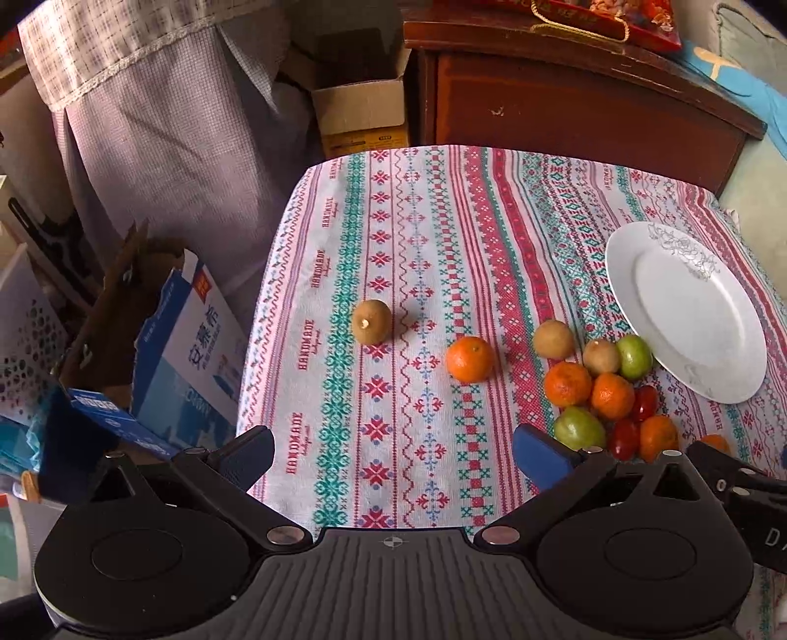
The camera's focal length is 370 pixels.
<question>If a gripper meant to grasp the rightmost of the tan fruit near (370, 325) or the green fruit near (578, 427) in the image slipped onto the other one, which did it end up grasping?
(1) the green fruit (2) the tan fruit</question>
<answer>2</answer>
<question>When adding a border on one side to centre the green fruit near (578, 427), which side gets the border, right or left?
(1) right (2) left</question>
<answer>1</answer>
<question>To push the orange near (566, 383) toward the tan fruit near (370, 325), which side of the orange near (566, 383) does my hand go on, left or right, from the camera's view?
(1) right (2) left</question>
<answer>1</answer>
